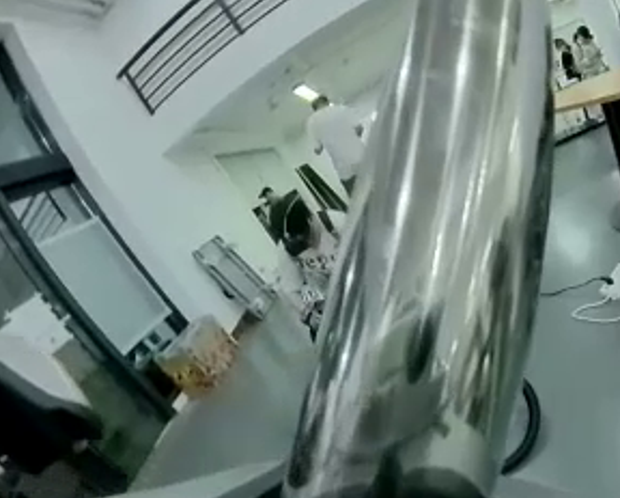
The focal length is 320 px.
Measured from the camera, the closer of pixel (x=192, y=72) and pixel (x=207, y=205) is pixel (x=192, y=72).
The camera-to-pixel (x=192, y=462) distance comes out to 1.85 metres.
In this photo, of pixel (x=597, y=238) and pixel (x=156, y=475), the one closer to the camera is pixel (x=597, y=238).
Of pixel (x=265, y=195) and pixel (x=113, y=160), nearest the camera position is pixel (x=113, y=160).
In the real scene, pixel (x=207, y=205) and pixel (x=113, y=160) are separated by 1.41 metres, point to point.
